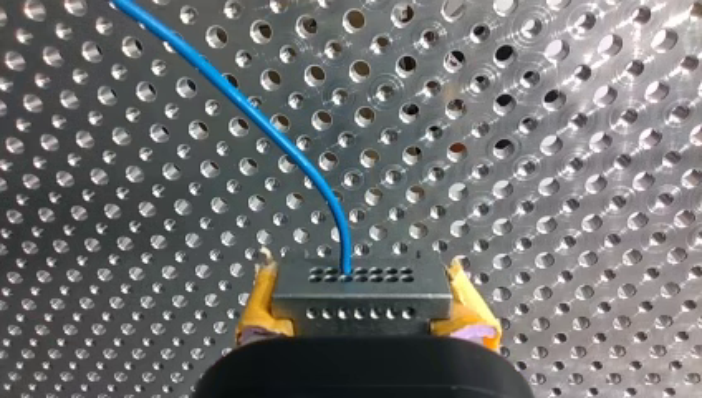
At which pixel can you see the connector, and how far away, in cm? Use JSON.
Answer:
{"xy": [365, 302], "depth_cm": 11.3}

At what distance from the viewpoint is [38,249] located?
285 millimetres

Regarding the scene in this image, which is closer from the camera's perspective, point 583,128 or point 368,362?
point 368,362

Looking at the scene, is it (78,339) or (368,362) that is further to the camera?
(78,339)

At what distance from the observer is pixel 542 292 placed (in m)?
0.257

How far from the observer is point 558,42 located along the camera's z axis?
200 mm

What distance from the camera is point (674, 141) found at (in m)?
0.212

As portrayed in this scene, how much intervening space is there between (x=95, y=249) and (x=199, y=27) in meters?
0.144

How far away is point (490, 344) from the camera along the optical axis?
11.7 centimetres

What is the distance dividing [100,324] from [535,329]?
0.260 meters

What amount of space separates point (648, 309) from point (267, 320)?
22.1cm

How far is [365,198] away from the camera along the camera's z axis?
0.243 m

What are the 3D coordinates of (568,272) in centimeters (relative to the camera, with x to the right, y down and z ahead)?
(10.8, 3.0, 25.0)

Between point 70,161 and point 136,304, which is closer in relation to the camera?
point 70,161

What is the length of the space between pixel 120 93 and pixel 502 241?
195mm

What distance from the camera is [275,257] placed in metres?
0.267

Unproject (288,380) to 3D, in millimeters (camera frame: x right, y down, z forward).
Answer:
(-10, 26, 78)

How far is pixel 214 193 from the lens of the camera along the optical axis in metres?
0.253
